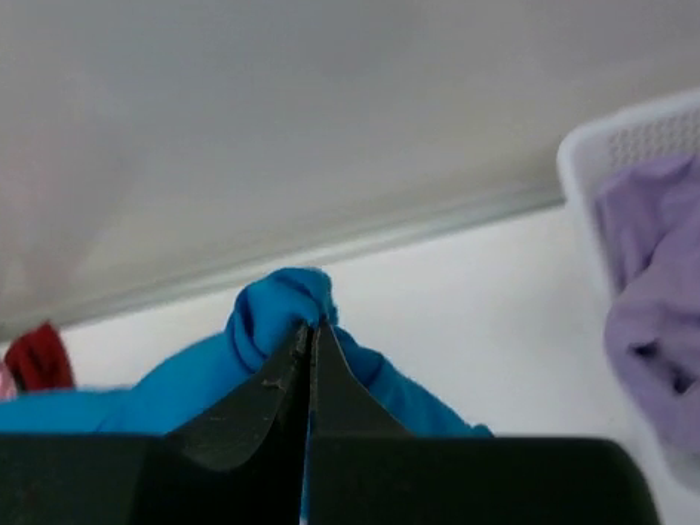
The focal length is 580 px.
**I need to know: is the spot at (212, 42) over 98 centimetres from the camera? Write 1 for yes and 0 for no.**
0

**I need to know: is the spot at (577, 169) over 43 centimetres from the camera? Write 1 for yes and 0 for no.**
1

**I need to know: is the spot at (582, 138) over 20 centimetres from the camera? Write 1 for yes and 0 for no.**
1

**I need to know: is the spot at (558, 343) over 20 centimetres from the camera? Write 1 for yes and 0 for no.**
1

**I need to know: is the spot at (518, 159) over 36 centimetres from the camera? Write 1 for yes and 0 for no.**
1

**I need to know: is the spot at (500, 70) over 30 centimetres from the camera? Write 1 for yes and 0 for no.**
1

